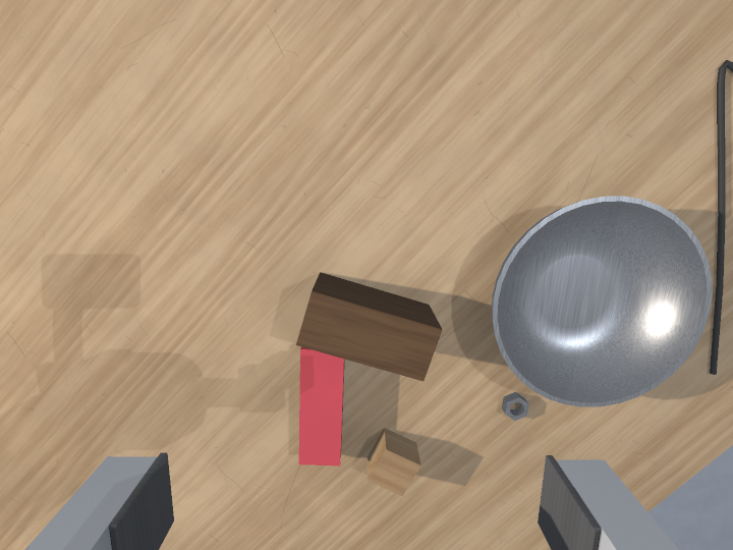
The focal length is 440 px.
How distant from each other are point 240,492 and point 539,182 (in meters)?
0.311

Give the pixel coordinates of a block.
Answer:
(370, 327)

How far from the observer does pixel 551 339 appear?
31.0 centimetres

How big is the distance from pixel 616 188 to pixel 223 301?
27.4cm

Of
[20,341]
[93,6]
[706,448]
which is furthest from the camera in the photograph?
[706,448]

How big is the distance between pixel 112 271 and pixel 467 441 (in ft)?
0.918

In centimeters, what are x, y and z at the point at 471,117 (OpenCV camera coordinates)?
(6.7, -10.0, 28.3)

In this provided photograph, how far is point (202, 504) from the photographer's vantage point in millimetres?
341

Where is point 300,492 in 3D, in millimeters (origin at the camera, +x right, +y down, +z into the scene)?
(-50, 166, 339)

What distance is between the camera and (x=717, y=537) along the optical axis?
1.217 meters

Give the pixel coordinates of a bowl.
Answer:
(601, 300)

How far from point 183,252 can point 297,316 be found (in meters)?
0.088

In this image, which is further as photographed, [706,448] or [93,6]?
[706,448]

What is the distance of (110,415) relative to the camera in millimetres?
324

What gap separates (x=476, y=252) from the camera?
301 mm

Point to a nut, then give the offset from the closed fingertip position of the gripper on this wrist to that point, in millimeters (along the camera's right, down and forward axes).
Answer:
(519,409), offset (113, 45, 213)

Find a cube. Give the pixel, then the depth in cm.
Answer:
(393,461), 30.4 cm

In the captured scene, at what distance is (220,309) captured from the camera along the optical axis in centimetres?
30.8

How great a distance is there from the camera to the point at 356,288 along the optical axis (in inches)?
11.38

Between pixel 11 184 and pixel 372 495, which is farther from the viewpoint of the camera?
pixel 372 495

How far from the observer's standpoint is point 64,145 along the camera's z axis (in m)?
0.284
